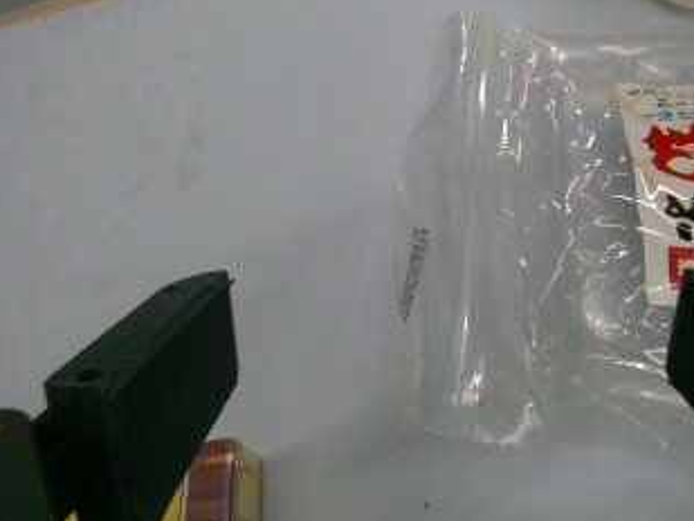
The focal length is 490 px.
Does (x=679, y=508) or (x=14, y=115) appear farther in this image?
(x=14, y=115)

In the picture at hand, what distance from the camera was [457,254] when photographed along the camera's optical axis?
0.172 metres

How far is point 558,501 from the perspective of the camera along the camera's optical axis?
0.124 meters

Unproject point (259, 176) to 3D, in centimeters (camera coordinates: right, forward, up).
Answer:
(-3.6, 20.9, 3.5)

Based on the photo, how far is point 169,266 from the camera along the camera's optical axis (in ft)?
0.621

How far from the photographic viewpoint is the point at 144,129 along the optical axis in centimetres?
23.6

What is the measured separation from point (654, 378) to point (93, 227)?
0.210m

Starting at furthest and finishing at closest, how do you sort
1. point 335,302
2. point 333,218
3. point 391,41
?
point 391,41
point 333,218
point 335,302

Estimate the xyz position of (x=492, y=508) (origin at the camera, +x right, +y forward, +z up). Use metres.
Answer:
(0.039, 0.126, -0.066)

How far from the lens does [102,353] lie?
67mm

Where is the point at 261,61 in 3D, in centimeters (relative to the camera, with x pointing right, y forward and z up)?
(-4.3, 25.5, 10.2)

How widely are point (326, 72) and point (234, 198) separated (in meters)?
0.085

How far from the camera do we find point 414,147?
205 mm

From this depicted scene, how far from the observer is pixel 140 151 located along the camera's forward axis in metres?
0.228

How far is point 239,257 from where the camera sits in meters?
0.187

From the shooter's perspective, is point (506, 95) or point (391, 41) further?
point (391, 41)

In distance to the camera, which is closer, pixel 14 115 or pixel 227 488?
pixel 227 488

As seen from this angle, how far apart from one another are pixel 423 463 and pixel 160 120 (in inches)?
7.65

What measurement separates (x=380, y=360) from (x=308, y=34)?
18.9 cm

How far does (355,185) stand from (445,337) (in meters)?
0.075

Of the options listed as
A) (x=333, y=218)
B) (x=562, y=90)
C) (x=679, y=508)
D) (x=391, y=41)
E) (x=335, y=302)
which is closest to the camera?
(x=679, y=508)

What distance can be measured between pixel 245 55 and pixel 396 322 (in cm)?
17.5

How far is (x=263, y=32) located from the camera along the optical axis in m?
0.269
